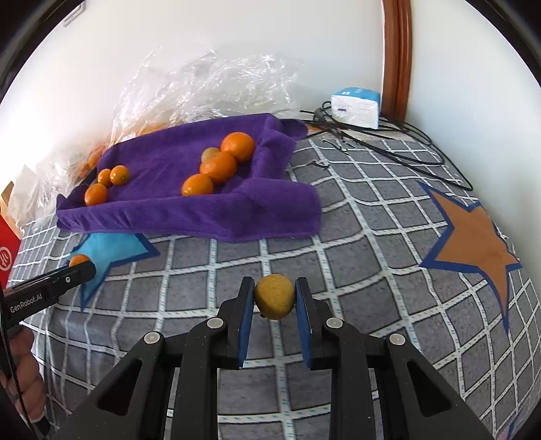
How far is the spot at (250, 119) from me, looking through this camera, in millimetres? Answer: Approximately 289 mm
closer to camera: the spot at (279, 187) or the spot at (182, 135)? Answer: The spot at (279, 187)
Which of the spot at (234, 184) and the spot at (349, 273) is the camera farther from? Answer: The spot at (234, 184)
